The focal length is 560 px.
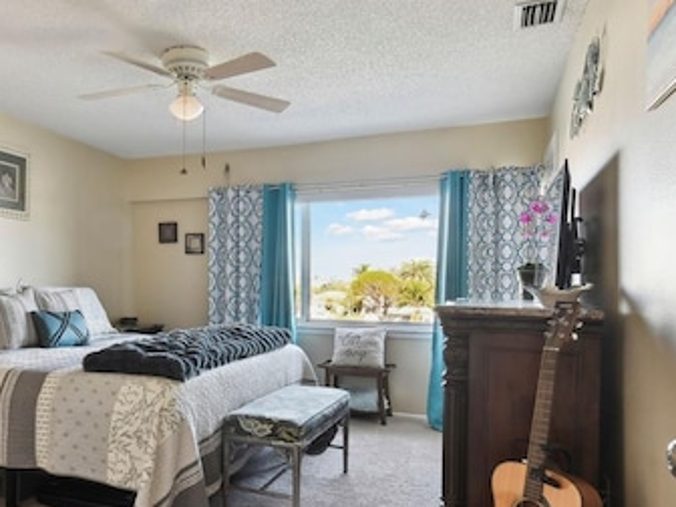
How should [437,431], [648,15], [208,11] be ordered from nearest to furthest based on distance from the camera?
[648,15]
[208,11]
[437,431]

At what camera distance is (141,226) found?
18.5ft

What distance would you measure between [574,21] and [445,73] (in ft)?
2.55

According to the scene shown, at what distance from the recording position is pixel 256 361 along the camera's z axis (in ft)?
10.7

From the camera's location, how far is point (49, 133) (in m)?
4.42

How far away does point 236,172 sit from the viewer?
5.39 m

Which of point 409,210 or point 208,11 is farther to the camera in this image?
point 409,210

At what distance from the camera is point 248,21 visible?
2.77m

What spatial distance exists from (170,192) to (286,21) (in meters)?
3.12

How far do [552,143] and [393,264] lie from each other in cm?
156

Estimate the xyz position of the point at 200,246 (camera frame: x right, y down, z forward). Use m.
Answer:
(-1.41, -0.07, 5.49)

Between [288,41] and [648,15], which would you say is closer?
[648,15]

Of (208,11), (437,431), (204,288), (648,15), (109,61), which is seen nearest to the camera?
(648,15)

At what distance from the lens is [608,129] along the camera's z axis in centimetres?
241

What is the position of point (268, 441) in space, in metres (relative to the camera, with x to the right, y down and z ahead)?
(-0.34, 0.89, 2.60)

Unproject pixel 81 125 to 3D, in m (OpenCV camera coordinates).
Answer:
(-2.12, -1.06, 4.33)

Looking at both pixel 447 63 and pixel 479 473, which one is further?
pixel 447 63

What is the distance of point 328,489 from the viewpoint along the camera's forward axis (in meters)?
3.09

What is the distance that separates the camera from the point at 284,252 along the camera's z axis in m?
5.18

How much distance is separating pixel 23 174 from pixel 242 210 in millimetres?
1992

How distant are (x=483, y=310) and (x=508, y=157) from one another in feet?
10.2

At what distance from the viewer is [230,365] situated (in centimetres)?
295

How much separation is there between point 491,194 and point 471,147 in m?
0.43
